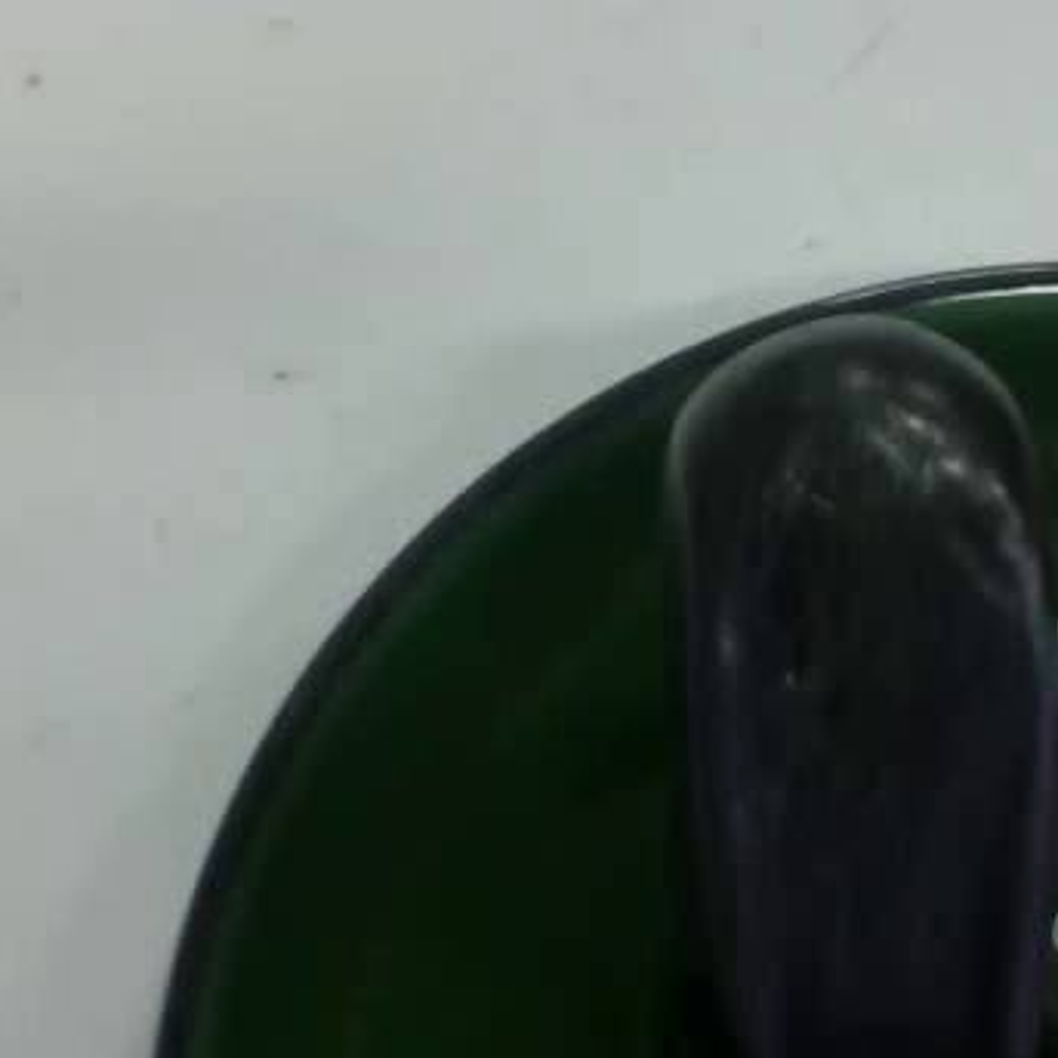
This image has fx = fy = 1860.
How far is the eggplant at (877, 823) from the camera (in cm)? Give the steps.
Real size ≈ 3.0 cm
Opposite edges: (696, 838), (1055, 810)
Apparent size = √((1055 − 696)² + (838 − 810)²) = 360 px
Distance = focal length × real size ÷ apparent size = 1860 × 3.0 ÷ 360 = 15.5 cm
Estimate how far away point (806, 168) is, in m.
0.281
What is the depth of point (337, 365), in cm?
27.9
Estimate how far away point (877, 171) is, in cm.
27.9
